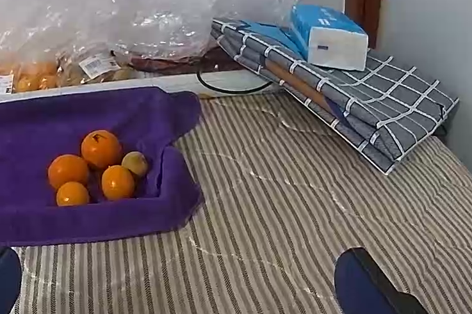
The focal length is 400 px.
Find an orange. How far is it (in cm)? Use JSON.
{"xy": [68, 167], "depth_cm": 37.7}
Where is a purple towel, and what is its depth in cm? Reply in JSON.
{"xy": [4, 144], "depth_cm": 46.8}
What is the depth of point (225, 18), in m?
0.564
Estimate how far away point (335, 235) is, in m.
0.335
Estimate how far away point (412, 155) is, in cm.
41.7
